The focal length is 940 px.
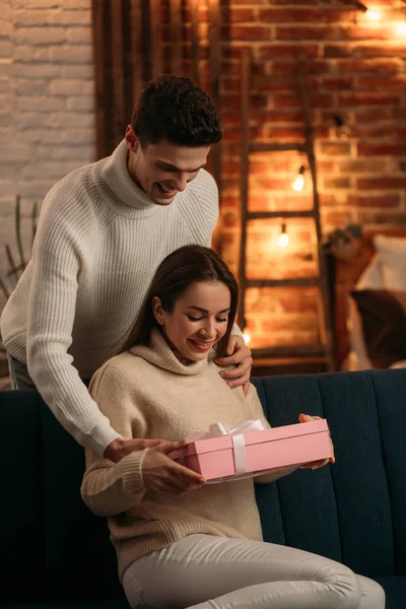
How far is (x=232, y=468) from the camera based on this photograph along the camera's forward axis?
5.41ft

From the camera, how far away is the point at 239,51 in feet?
16.0

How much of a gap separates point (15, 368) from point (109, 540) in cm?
46

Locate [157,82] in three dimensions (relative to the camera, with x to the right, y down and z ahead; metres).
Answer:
(-0.09, -0.42, 1.80)

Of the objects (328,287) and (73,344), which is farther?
(328,287)

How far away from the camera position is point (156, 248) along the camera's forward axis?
203 cm

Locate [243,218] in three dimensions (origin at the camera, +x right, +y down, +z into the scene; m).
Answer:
(0.20, -0.43, 4.69)

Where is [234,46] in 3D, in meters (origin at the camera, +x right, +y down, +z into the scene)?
(0.17, -1.34, 4.88)

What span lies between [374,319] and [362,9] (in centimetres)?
169

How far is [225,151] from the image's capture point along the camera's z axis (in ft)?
15.9

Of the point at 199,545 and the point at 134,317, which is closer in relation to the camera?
the point at 199,545

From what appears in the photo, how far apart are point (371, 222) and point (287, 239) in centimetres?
48

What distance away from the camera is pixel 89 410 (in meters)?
1.72

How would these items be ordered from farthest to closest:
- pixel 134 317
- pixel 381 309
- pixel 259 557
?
pixel 381 309, pixel 134 317, pixel 259 557

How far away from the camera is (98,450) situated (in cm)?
173

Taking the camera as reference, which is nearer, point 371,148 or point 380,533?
point 380,533

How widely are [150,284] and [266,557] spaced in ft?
2.10

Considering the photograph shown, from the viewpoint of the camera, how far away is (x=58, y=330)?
5.97ft

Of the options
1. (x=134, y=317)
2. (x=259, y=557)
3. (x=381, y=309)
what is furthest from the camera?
(x=381, y=309)

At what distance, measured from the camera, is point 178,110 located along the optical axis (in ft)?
5.63

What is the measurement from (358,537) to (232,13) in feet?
11.1

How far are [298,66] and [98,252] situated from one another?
3210 millimetres

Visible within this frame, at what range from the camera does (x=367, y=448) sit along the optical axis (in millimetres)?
2227
